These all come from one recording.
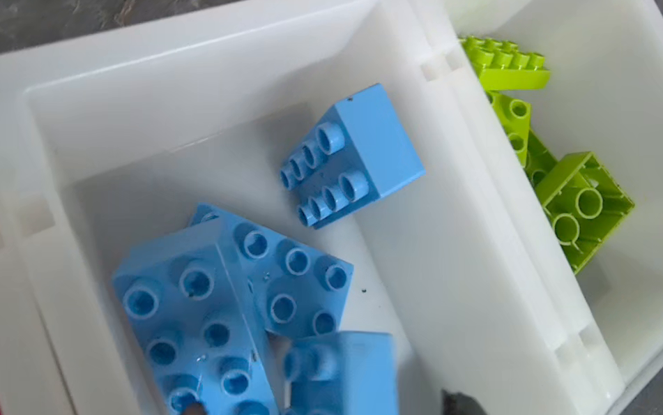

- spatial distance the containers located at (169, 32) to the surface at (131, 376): 7.7 centimeters
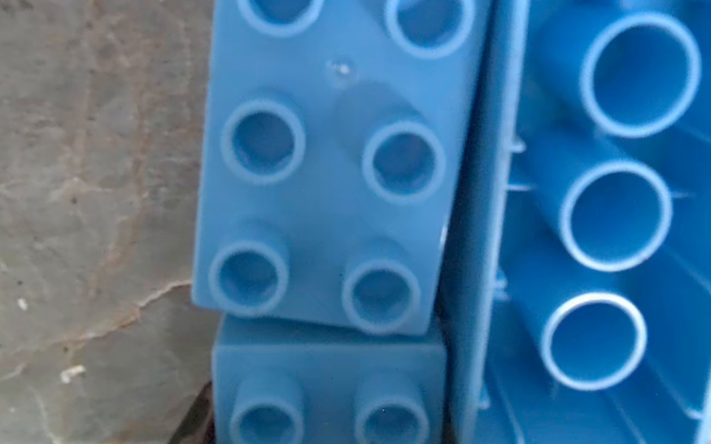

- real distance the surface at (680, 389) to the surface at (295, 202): 5.5 centimeters
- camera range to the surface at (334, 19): 5.8 centimeters
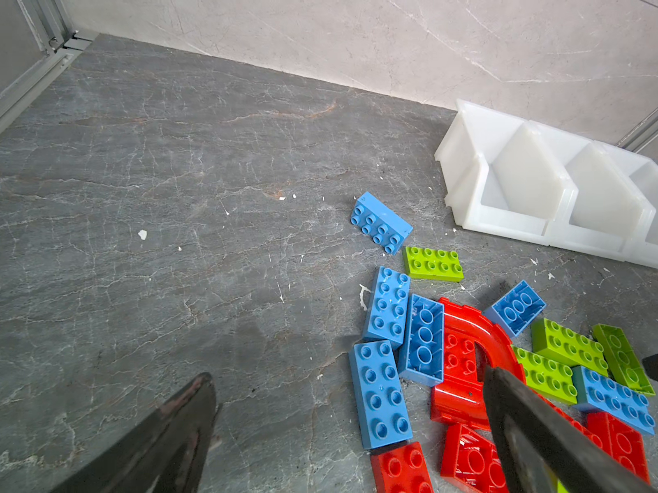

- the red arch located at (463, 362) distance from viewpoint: 23.0 centimeters
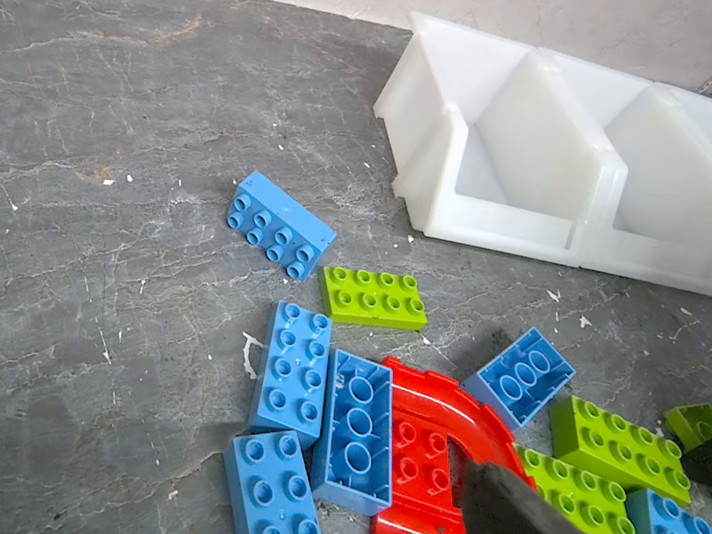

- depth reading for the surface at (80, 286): 24.6 centimeters
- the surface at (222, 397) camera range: 25.5 centimeters
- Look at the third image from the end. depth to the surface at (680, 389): 7.9 centimeters
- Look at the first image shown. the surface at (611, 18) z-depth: 20.2 centimeters
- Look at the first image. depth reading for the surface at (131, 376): 10.5 centimeters
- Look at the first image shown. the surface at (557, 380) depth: 14.1 centimeters
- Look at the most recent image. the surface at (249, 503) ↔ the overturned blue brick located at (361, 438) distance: 6.4 centimeters
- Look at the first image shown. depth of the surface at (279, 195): 19.8 centimeters
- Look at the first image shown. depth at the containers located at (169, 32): 11.6 centimeters
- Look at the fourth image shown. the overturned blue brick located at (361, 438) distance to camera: 25.7 centimeters
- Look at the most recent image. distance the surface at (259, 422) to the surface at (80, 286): 11.6 centimeters
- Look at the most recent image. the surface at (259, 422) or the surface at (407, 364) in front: The surface at (259, 422)
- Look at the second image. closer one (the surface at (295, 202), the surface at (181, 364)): The surface at (295, 202)
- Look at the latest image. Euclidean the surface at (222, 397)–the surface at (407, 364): 11.7 centimeters
